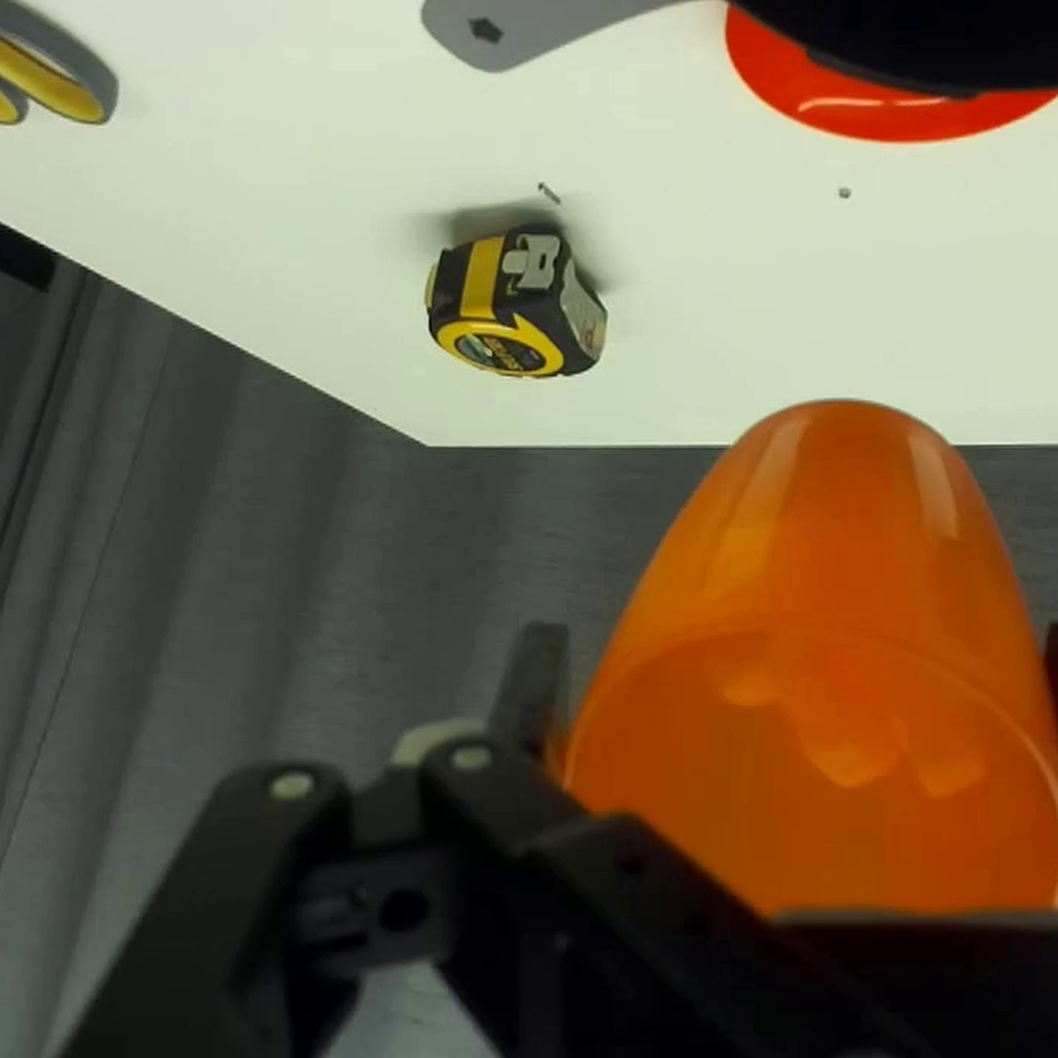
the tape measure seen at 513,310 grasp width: 7.3 cm
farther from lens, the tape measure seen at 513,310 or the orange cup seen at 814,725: The tape measure
